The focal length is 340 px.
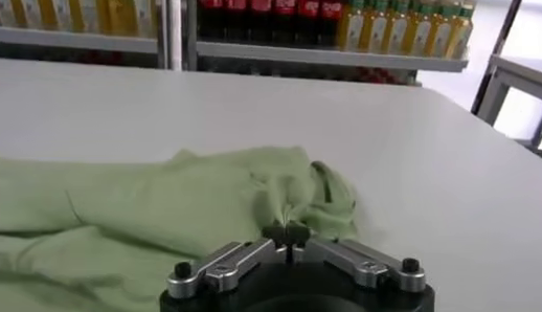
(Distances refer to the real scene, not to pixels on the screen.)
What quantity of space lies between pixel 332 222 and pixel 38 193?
0.704 feet

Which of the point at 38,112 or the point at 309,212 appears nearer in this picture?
the point at 309,212

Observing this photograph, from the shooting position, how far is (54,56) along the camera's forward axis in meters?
1.205

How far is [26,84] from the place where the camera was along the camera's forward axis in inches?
16.63

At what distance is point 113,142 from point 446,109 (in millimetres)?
443

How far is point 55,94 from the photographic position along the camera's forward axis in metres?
0.403

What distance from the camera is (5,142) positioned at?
30.2cm

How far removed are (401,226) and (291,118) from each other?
198 mm

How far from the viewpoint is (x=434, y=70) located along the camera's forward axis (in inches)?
44.07

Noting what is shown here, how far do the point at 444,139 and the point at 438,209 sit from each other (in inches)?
5.91

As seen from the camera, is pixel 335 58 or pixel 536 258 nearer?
pixel 536 258

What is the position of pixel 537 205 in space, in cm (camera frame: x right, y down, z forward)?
(23.7, 4.4, 29.8)

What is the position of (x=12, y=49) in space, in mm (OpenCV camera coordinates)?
(-894, -367, 1185)

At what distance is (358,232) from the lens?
24.8cm

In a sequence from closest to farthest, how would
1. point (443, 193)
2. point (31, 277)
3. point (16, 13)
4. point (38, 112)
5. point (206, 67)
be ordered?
point (31, 277)
point (443, 193)
point (38, 112)
point (16, 13)
point (206, 67)

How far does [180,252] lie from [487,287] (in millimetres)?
204

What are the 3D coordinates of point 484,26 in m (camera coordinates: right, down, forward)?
(1.005, -0.607, 1.576)

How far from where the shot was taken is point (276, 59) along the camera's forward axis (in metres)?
1.049

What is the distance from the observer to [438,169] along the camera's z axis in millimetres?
337

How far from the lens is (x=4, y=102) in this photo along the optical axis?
1.224 feet

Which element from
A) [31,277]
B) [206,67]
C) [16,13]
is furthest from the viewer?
[206,67]

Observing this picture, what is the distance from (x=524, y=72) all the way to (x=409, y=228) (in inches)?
33.12
